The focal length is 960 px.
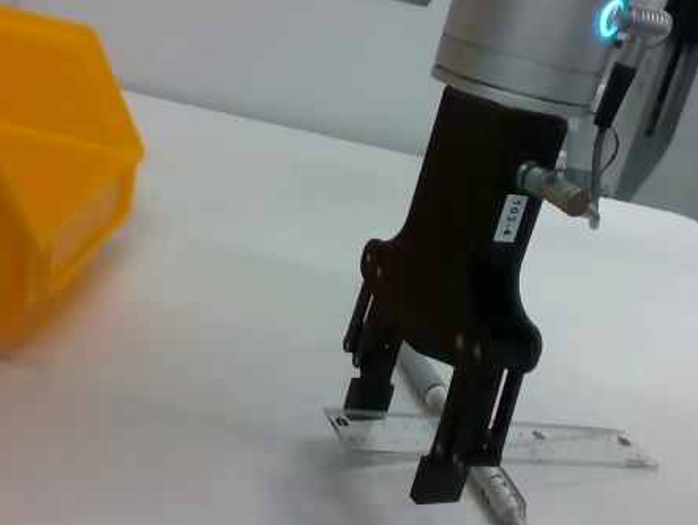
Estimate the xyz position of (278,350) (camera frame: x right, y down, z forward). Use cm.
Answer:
(-3.4, 4.3, 46.9)

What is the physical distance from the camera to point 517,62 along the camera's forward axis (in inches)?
11.59

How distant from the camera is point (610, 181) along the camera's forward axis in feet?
6.597

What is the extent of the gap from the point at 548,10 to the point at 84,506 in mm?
231

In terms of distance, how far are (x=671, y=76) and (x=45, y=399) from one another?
5.807 ft

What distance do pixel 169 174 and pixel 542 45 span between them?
0.402 meters

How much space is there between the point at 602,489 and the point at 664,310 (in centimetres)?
21.3

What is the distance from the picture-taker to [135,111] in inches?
29.93

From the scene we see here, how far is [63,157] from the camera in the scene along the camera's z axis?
1.661ft

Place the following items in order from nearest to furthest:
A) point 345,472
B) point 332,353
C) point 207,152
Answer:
point 345,472
point 332,353
point 207,152

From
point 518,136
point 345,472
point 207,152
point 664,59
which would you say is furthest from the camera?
point 664,59

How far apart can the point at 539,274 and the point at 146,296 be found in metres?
0.258

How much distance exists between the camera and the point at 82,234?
452 millimetres

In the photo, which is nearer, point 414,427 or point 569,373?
point 414,427

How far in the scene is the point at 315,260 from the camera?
572 mm

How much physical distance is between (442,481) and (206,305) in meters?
0.195

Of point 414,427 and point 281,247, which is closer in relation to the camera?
point 414,427

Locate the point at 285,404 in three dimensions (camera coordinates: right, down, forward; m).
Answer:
(-0.029, 0.063, 0.429)

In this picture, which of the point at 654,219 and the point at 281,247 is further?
the point at 654,219

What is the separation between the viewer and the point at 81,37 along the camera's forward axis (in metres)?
0.487

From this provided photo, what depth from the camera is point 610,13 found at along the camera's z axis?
29.2cm

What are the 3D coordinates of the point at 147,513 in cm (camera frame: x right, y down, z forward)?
(-7.3, 9.1, 34.9)

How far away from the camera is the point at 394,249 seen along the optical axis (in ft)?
1.160
